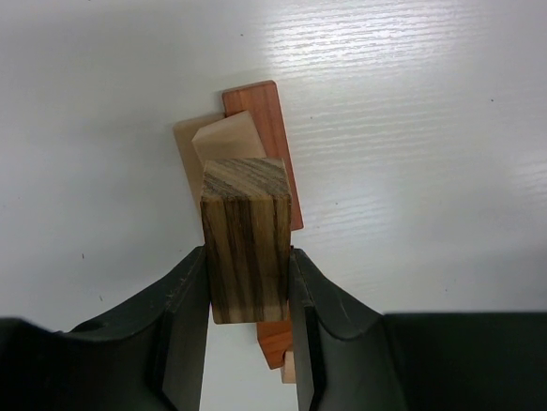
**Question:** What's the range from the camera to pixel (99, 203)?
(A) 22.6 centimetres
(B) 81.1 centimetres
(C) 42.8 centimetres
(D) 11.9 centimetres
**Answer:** (A) 22.6 centimetres

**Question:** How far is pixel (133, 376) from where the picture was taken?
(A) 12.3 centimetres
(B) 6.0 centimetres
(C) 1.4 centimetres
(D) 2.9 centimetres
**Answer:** (B) 6.0 centimetres

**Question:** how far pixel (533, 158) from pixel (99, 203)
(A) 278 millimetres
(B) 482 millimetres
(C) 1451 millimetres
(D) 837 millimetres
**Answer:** (A) 278 millimetres

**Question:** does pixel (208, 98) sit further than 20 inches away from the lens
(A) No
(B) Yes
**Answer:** (A) No

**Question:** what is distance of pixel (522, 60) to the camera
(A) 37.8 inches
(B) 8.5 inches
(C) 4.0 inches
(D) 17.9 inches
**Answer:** (B) 8.5 inches

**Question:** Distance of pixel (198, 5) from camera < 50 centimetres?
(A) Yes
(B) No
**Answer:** (A) Yes

